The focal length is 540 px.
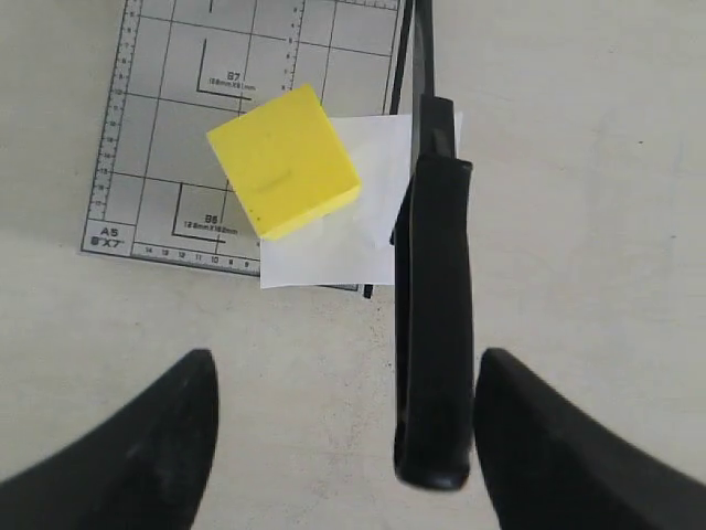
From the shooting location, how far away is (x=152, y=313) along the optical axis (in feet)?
1.213

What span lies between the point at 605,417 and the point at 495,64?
0.256 meters

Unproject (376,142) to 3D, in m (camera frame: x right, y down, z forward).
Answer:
(0.016, -0.061, 0.339)

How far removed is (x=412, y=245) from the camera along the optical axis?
0.165 metres

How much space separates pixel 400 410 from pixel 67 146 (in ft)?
1.081

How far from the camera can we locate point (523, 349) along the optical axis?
37.5cm

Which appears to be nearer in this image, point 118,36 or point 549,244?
point 118,36

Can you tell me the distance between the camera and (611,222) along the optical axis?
1.251 feet

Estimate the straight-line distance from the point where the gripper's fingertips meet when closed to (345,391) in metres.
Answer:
0.260

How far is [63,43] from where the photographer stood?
1.245ft

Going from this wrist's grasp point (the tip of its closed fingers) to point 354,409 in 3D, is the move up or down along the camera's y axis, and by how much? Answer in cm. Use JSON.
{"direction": "down", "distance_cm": 8.2}

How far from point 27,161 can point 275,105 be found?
8.05 inches

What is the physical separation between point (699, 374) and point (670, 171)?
142mm

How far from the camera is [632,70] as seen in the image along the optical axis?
388mm

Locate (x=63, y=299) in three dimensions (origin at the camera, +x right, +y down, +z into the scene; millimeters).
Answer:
(-193, 39, 369)

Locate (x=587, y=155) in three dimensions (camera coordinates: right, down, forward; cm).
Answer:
(16.6, -6.0, 38.4)

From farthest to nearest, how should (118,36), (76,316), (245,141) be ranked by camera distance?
1. (76,316)
2. (118,36)
3. (245,141)

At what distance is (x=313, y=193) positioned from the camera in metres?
0.277

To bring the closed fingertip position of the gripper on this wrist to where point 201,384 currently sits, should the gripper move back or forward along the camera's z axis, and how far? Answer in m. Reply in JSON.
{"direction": "back", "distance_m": 0.018}

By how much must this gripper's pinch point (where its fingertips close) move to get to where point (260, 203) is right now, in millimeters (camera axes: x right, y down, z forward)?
(-45, -51, 157)

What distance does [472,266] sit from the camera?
37.7 cm

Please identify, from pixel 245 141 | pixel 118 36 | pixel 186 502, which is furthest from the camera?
pixel 118 36

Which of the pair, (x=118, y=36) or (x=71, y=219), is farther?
(x=71, y=219)

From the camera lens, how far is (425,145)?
0.211 m

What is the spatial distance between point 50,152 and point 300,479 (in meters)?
0.279

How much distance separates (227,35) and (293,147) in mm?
114

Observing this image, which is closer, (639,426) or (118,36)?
(118,36)
